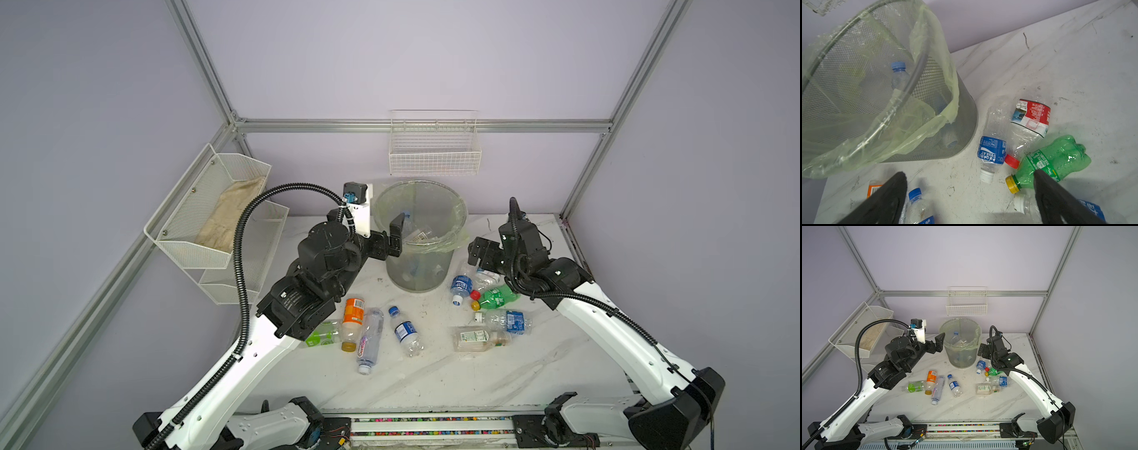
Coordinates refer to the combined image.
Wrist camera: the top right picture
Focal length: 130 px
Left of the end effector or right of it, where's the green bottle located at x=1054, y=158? Right
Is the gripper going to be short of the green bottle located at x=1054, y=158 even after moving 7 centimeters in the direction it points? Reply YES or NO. YES
